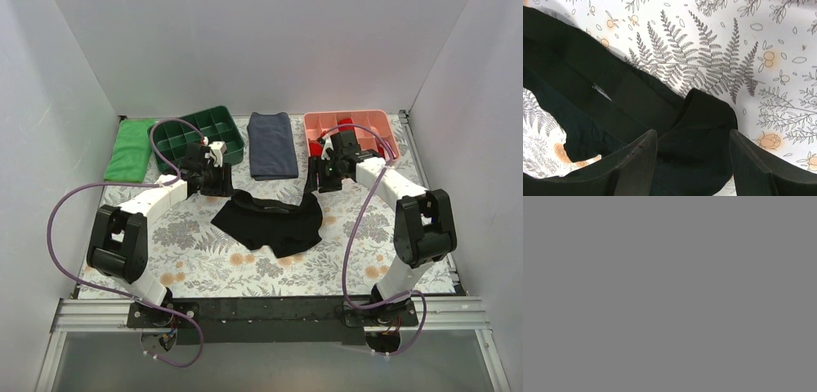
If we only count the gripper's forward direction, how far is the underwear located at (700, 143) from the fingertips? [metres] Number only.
0.025

